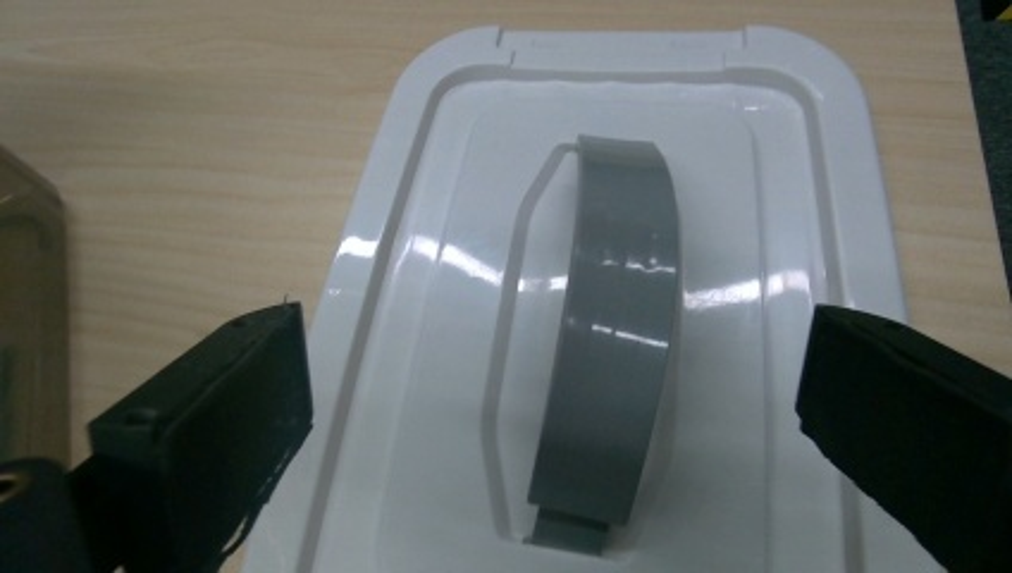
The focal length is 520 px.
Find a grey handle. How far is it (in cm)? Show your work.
Position in the image: (614, 323)
Endpoints: (560, 339), (666, 354)
Size in pixels = √((666 − 560)² + (354 − 339)²) = 107 px
Real size ≈ 2.3 cm
Depth = focal length × real size / size in pixels = 520 × 2.3 / 107 = 11.2 cm
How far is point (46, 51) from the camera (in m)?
0.266
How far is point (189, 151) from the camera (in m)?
0.222
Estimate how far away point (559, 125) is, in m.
0.198
